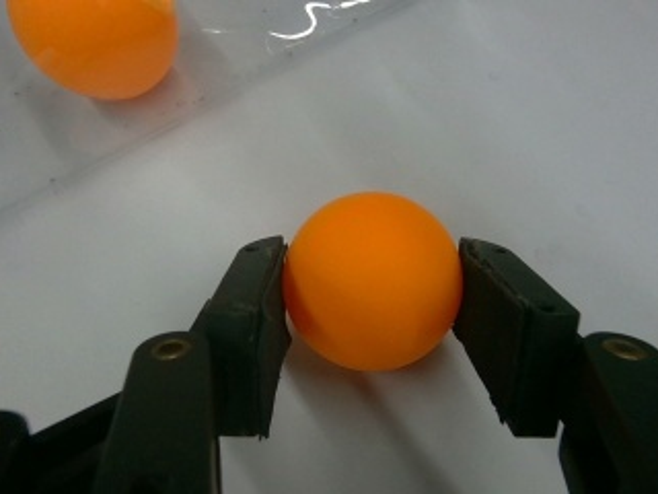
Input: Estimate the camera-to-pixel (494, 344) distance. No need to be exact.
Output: 78mm
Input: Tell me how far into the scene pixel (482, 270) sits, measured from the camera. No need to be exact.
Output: 82mm
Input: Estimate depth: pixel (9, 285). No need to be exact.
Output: 116mm
